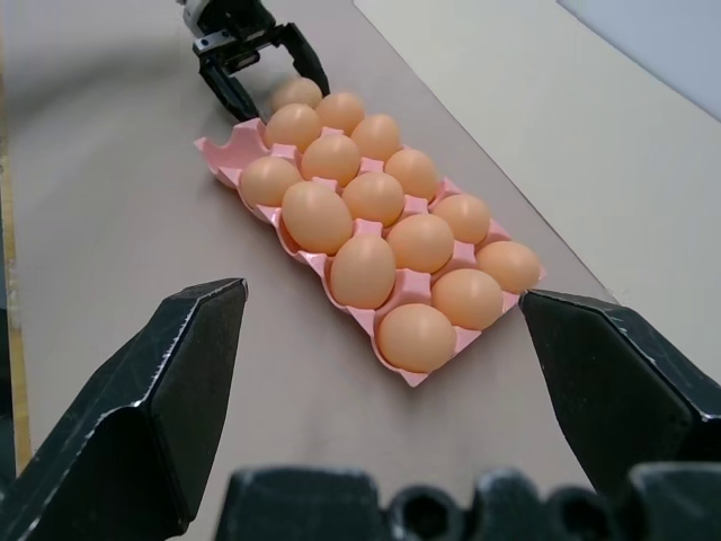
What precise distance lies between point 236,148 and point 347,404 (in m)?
0.212

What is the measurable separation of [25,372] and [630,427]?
0.273 meters

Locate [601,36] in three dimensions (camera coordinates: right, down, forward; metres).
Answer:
(0.378, -0.356, 0.676)

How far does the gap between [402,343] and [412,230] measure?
7.7 cm

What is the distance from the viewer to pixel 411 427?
0.244 m

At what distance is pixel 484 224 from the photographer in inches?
11.97

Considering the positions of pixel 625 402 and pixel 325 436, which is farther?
pixel 325 436

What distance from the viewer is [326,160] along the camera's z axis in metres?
0.312

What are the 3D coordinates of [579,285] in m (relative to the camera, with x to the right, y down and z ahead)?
(0.173, 0.014, 0.340)

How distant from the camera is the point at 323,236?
0.885 feet

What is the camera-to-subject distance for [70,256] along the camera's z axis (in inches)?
10.92

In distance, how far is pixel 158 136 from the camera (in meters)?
0.358

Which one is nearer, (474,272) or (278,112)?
(474,272)

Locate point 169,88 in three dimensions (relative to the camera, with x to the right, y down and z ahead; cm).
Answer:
(-17.1, -16.5, 40.5)

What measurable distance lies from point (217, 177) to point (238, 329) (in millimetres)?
249

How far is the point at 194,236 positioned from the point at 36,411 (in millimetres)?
135

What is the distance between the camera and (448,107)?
473 millimetres

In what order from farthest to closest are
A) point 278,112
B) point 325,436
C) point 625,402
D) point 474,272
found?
point 278,112, point 474,272, point 325,436, point 625,402

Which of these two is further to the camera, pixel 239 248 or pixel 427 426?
pixel 239 248

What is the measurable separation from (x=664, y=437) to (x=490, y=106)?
489 millimetres

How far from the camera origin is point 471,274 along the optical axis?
0.888ft

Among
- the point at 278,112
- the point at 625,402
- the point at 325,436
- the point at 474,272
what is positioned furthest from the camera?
the point at 278,112

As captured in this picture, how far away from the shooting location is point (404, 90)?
47.7 centimetres
